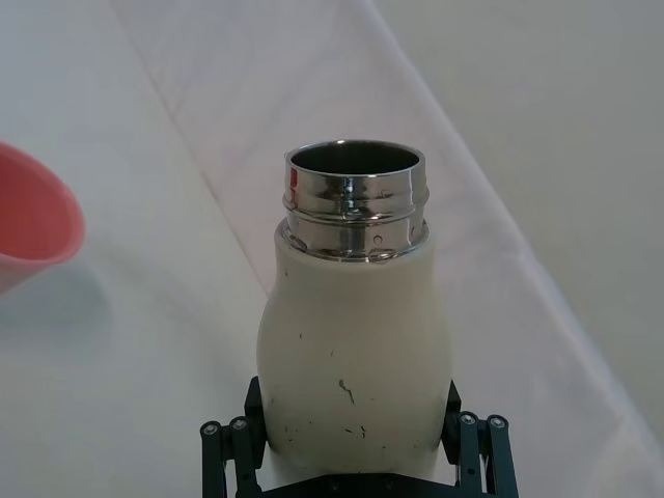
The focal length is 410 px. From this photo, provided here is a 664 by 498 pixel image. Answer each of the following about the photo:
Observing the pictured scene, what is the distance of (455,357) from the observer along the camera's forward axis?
45.5 cm

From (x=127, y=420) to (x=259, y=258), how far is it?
0.926 ft

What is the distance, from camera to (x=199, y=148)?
21.06 inches

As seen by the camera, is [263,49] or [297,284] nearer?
[297,284]

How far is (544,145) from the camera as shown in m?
0.49

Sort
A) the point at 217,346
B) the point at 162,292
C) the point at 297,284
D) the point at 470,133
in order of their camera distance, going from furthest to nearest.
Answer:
the point at 470,133, the point at 217,346, the point at 162,292, the point at 297,284

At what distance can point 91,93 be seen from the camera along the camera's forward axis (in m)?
0.42

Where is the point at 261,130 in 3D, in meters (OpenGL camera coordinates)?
(-0.090, 0.154, -0.500)

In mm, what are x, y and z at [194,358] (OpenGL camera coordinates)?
(-120, -88, -348)

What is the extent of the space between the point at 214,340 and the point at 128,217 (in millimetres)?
138

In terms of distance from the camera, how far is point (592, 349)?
42.5 centimetres

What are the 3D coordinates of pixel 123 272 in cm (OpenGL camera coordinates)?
(-17.2, -1.4, -33.1)

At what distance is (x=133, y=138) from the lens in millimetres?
448

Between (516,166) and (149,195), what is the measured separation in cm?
42.3

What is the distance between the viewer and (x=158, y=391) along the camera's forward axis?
0.969ft

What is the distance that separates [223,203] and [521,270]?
36.5cm

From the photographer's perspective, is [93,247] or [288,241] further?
[93,247]

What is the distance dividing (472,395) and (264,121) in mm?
402

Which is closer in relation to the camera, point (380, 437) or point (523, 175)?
point (380, 437)

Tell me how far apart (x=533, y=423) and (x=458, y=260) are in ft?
0.63

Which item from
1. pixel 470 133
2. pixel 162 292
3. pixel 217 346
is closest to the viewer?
pixel 162 292

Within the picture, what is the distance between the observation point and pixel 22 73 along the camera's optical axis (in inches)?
13.88

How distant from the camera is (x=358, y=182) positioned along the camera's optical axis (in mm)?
103
